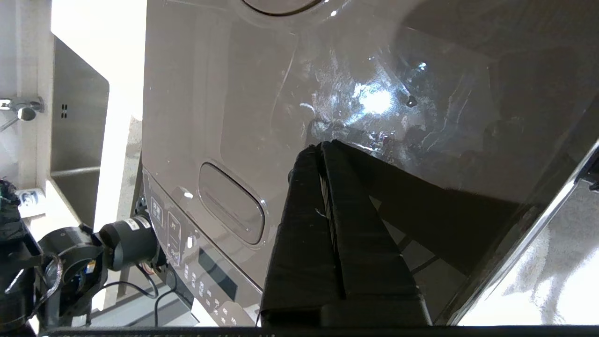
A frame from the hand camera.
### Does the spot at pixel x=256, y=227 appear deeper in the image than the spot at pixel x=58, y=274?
No

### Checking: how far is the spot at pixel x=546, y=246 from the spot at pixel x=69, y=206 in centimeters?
The direct distance between the spot at pixel x=546, y=246 and the spot at pixel x=69, y=206 works out to 114.0 centimetres.

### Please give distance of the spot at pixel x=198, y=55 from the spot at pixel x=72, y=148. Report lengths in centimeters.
Measured point to point, the spot at pixel x=198, y=55 and the spot at pixel x=72, y=148 are 108.9 centimetres apart.

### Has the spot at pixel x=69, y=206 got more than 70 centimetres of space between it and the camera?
Yes

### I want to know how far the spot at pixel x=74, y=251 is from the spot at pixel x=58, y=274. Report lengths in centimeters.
The spot at pixel x=58, y=274 lies at a distance from the spot at pixel x=74, y=251 of about 3.5 centimetres.

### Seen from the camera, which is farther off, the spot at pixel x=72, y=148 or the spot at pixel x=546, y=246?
Measured from the camera, the farther of the spot at pixel x=72, y=148 and the spot at pixel x=546, y=246 is the spot at pixel x=72, y=148.

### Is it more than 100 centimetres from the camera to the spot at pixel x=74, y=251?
No

